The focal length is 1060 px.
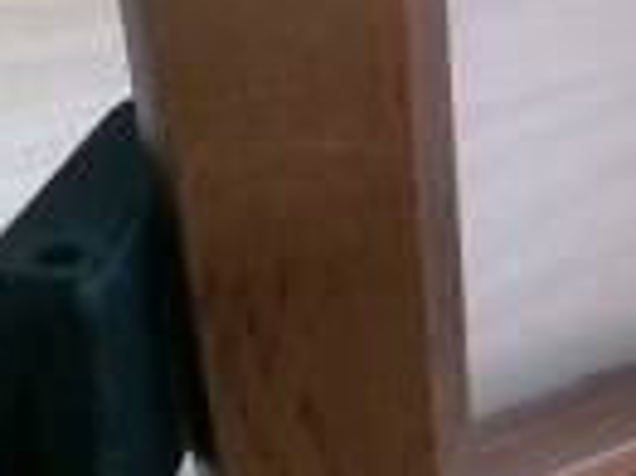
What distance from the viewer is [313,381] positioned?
7.4cm

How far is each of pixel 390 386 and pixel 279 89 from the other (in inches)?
0.89

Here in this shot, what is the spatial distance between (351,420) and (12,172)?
0.111 metres

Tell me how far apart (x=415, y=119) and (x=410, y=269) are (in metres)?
0.010

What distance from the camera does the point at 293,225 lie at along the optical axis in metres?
0.070

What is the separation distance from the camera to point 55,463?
2.92 inches

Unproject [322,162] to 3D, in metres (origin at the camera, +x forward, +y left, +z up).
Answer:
(0.069, 0.000, 0.005)

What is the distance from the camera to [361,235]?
71 millimetres

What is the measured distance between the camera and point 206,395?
7.5 centimetres

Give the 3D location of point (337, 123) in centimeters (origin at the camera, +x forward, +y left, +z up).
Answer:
(6.8, -0.1, 0.7)

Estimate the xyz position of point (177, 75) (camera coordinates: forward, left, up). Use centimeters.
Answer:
(6.7, 0.9, 1.0)

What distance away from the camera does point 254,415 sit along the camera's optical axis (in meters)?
0.075

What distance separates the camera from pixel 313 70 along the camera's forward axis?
0.067 meters

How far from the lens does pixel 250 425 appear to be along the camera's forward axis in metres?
0.075

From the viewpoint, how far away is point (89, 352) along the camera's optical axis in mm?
71
